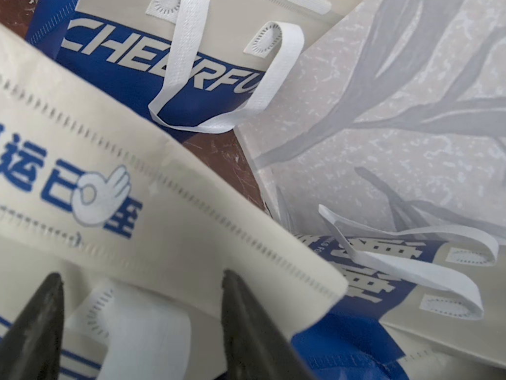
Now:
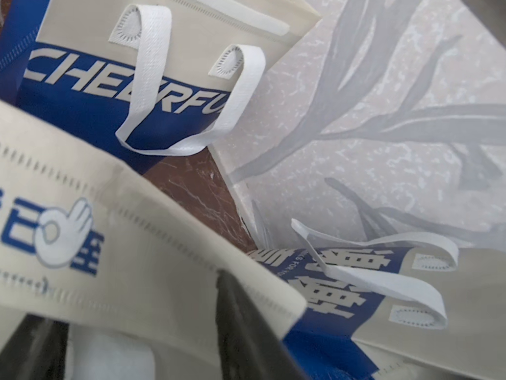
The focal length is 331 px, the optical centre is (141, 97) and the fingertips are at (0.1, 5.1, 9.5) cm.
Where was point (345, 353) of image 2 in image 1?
[371, 335]
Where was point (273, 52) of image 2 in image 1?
[313, 31]
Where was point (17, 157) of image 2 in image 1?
[62, 120]
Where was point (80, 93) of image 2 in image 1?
[114, 65]
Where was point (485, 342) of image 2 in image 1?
out of view
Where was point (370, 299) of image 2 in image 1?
[400, 287]
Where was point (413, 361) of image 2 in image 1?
[443, 348]
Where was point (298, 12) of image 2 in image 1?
out of view
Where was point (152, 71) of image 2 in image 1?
[188, 45]
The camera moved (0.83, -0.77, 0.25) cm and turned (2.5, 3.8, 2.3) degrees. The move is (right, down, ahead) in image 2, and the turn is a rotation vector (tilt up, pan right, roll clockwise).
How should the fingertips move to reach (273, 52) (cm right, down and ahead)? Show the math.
Match in image 1: (313, 31)
Lens distortion: small, but non-square pixels can throw off triangulation
Depth by eye ~ 26.6 cm
Right of the camera ~ 10.7 cm
Down from the camera ~ -3.4 cm
From the fingertips = (right, down, depth) - fingertips = (10.7, -3.4, 26.6) - (0.1, 5.1, 9.5) = (10.6, -8.5, 17.1) cm
Would closing now pinch that exact spot? no
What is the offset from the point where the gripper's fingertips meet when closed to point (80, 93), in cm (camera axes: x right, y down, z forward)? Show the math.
Match in image 1: (114, 65)
Lens distortion: small, but non-square pixels can throw off triangulation
Depth by eye ~ 24.5 cm
Right of the camera = (x - centre x) * depth / focal length = (80 - 141) * 24.5 / 331 = -4.5 cm
Down from the camera = (y - centre y) * depth / focal length = (93 - 97) * 24.5 / 331 = -0.3 cm
From the fingertips = (right, down, depth) - fingertips = (-4.5, -0.3, 24.5) - (0.1, 5.1, 9.5) = (-4.6, -5.4, 15.0) cm
Would closing now pinch that exact spot? no
